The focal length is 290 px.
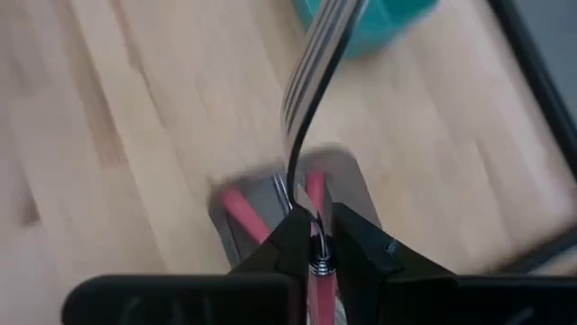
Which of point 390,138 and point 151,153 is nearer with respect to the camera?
point 151,153

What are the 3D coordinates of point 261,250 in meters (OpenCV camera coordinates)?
(-0.007, 0.020, 0.069)

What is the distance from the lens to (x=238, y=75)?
1.151ft

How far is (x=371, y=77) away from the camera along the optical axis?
38.0 centimetres

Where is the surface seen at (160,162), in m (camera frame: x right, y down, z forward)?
(-0.142, -0.002, 0.320)

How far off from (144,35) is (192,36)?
5.4cm

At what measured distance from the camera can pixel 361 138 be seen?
0.364m

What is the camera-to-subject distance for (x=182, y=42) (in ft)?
1.134

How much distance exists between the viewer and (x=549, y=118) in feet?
1.357

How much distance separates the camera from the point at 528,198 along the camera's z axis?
39.1 centimetres

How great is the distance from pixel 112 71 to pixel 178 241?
0.665ft

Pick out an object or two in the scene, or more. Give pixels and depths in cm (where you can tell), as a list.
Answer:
- red fork (315, 191)
- grey bin (352, 181): 27.6 cm

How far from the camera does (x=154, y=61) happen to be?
33.6cm

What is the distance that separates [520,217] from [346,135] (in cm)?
25.8

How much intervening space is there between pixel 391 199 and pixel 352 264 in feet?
0.988

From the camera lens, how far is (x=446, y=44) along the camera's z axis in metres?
0.408

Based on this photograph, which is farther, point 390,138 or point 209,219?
point 390,138

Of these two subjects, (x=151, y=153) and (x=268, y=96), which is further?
(x=268, y=96)
